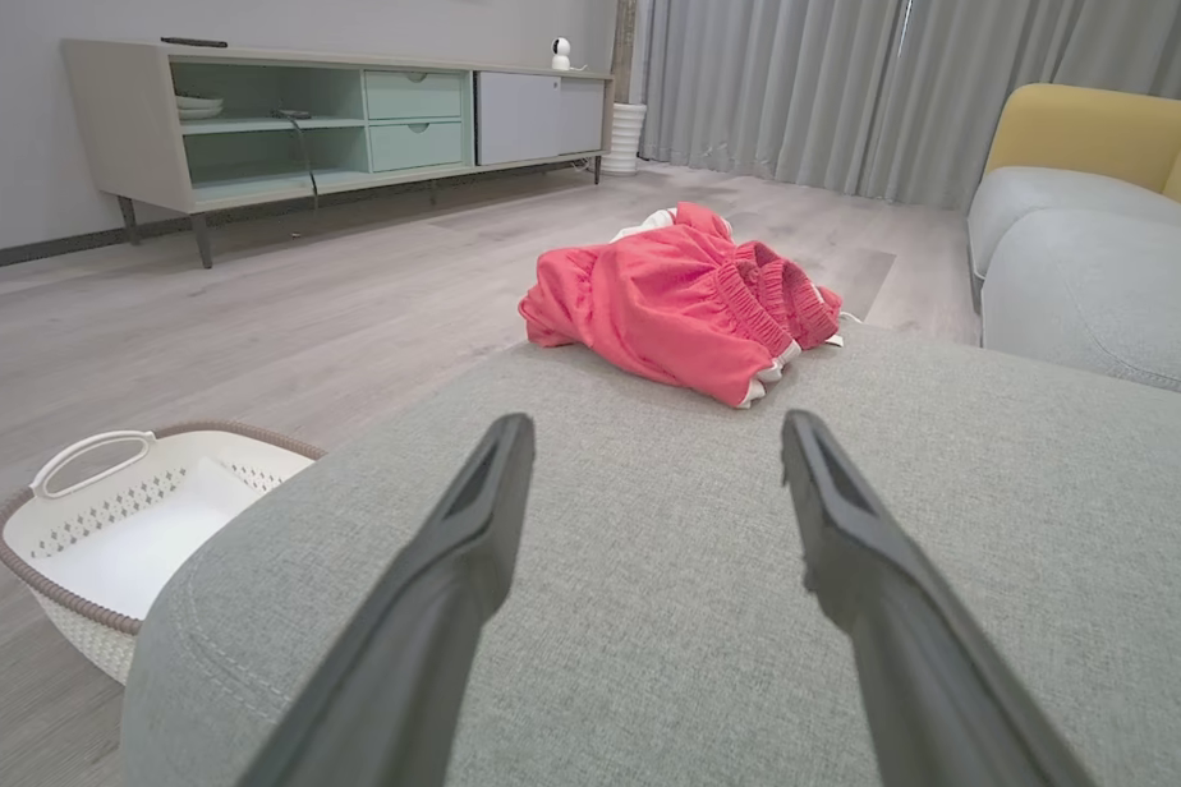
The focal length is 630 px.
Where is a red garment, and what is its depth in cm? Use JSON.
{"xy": [685, 304], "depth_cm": 40.2}
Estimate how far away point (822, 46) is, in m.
3.477
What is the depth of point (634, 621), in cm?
23.1
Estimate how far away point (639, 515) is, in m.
0.276
